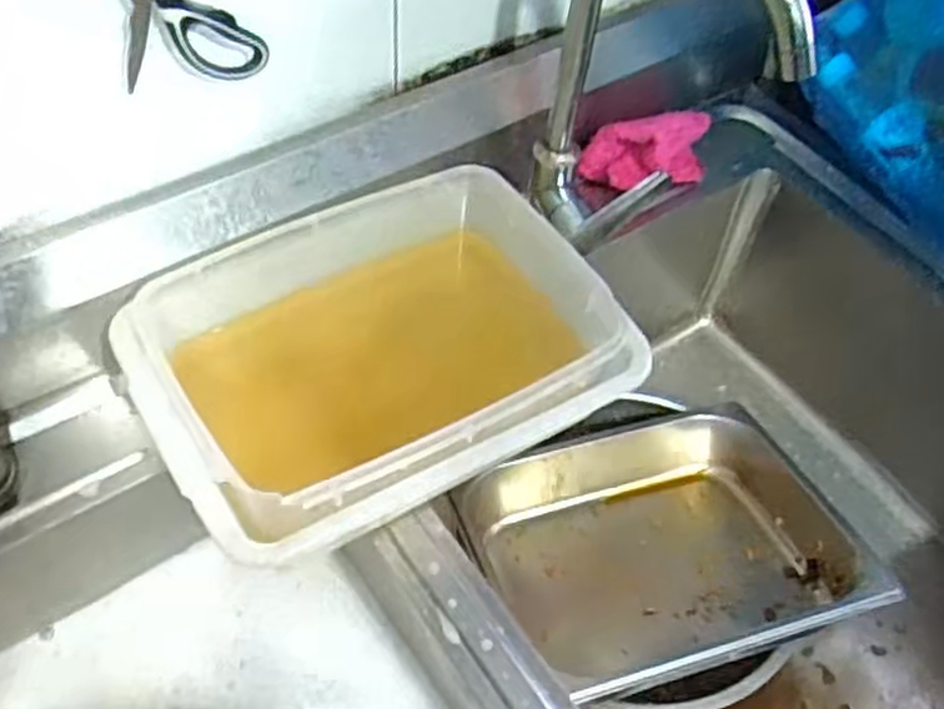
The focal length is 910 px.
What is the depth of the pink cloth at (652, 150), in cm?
84.9
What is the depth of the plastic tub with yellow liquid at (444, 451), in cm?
66.1
